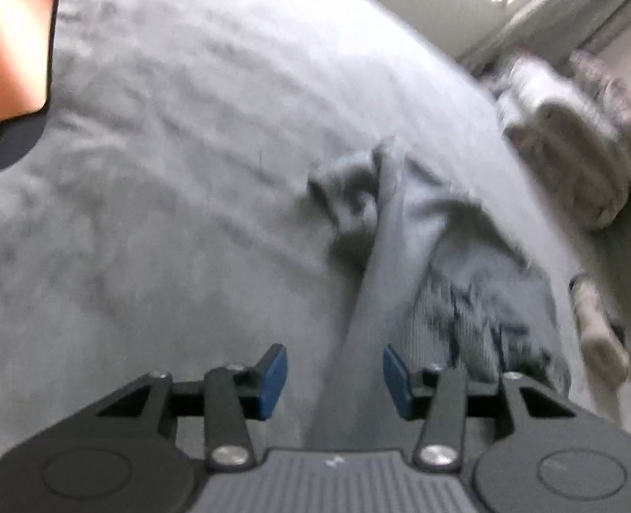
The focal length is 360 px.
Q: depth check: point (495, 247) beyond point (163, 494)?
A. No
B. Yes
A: B. Yes
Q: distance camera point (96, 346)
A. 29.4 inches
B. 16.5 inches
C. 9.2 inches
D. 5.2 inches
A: D. 5.2 inches
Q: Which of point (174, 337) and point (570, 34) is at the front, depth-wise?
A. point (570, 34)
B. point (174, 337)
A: B. point (174, 337)
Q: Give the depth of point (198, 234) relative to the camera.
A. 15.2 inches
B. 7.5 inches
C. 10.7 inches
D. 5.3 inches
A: B. 7.5 inches
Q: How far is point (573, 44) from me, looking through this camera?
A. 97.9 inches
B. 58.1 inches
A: B. 58.1 inches
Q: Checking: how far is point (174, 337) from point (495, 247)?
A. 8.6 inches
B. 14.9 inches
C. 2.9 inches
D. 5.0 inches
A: B. 14.9 inches
